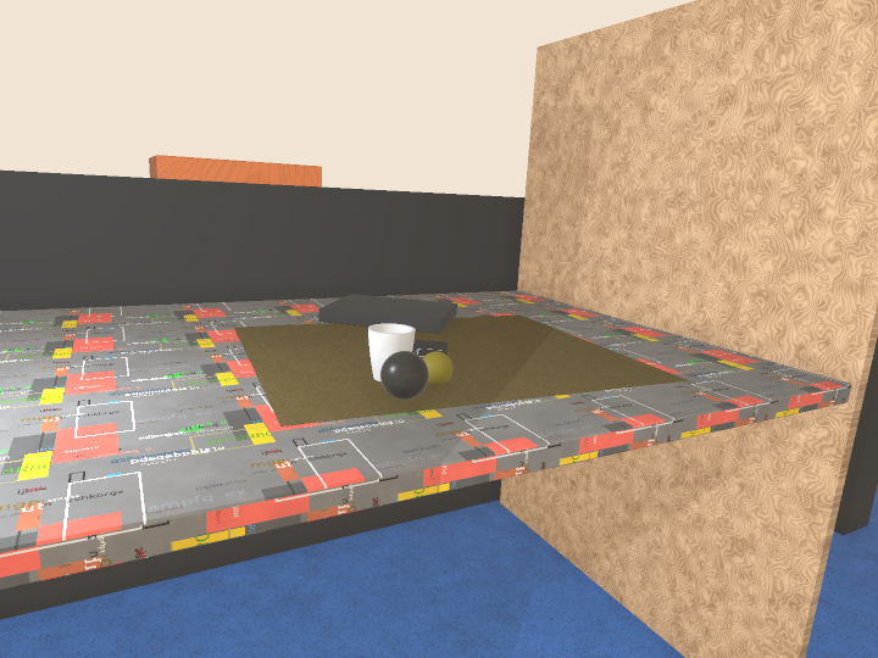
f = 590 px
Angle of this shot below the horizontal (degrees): 13
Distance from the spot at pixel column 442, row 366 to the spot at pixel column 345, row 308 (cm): 39.0
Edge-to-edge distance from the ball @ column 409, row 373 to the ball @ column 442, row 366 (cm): 1.8
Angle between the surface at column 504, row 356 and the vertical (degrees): 90
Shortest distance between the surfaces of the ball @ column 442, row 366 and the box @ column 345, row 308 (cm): 25.9
